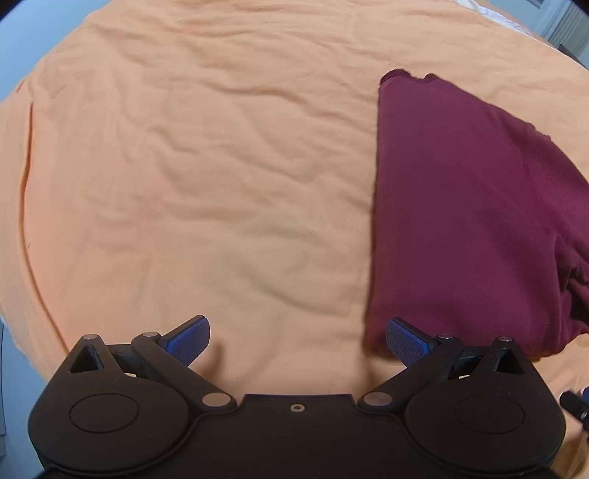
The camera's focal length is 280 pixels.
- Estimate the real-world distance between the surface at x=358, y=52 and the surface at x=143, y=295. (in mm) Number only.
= 359
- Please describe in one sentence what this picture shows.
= A black gripper with blue pads is seen from above a light orange sheet, on which a dark maroon piece of fabric lies.
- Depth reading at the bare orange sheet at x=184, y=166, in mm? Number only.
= 234
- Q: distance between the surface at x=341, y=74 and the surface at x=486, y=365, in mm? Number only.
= 307
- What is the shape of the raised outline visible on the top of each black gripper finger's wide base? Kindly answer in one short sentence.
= The outline is oval.
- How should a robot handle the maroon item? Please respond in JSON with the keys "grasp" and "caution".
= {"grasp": "Pinch a raised fold or an edge of the fabric and lift it slowly.", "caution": "Avoid gripping the sheet underneath along with the fabric."}
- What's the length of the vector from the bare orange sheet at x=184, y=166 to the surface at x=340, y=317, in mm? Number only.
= 193
